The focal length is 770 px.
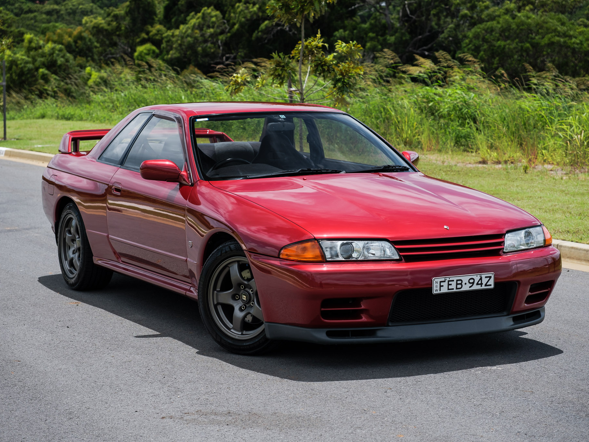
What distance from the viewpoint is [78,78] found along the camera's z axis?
34.6 m

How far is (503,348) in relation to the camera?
4.81 meters

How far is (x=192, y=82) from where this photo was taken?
77.3 feet

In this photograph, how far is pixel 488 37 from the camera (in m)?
41.7

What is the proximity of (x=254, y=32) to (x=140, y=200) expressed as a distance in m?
42.8

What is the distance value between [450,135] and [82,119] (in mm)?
14742

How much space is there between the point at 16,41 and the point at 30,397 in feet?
182

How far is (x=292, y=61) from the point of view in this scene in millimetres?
12541

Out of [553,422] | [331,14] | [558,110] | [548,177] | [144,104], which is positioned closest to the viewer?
[553,422]

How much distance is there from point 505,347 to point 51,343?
287 cm

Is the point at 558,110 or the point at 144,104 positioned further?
the point at 144,104

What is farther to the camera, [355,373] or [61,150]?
[61,150]

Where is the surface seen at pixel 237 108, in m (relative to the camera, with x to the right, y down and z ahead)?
(-0.42, -0.82, 5.65)

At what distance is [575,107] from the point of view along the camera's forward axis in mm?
14645

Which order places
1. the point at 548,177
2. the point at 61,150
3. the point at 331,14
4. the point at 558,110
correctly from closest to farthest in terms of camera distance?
1. the point at 61,150
2. the point at 548,177
3. the point at 558,110
4. the point at 331,14

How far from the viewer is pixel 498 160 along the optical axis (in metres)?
14.3

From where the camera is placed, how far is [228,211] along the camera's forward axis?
4.60 m

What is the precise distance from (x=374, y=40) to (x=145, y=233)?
1591 inches

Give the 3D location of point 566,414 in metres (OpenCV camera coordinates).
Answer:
(1.31, 0.93, 3.70)

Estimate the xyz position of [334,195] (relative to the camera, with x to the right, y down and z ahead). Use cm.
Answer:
(24, -16, 467)

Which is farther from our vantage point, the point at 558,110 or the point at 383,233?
the point at 558,110

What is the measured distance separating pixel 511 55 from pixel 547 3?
973 cm

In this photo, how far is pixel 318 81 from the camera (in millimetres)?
17338
